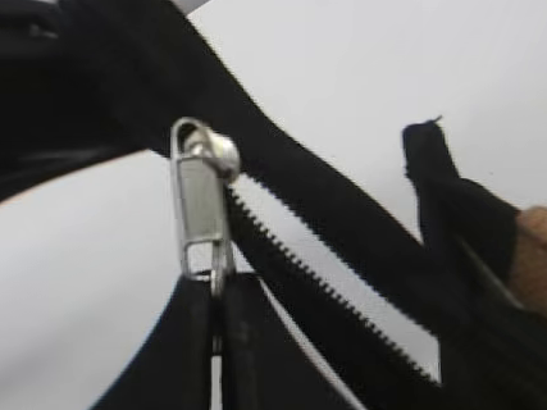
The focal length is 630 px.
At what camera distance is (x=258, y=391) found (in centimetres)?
8.0

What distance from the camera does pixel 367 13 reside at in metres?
0.49

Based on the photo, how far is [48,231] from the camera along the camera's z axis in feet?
1.51

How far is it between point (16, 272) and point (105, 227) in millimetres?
77

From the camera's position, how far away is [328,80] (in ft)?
1.50

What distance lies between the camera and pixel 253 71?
494 mm

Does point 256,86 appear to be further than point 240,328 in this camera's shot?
Yes

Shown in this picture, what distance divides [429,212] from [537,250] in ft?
0.08

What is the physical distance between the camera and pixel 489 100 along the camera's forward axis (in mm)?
397

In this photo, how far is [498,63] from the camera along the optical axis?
0.41 meters

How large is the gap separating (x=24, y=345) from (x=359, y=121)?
26.5 centimetres

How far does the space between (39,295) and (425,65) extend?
1.004ft

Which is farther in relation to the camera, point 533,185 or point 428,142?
point 533,185

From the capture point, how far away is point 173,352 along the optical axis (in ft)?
0.29

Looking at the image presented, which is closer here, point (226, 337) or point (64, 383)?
point (226, 337)

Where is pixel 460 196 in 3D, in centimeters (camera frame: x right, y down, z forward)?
(4.2, -0.2, 14.6)

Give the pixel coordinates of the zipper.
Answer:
(324, 287)

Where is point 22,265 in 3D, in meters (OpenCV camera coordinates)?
(-0.184, 0.045, 0.450)
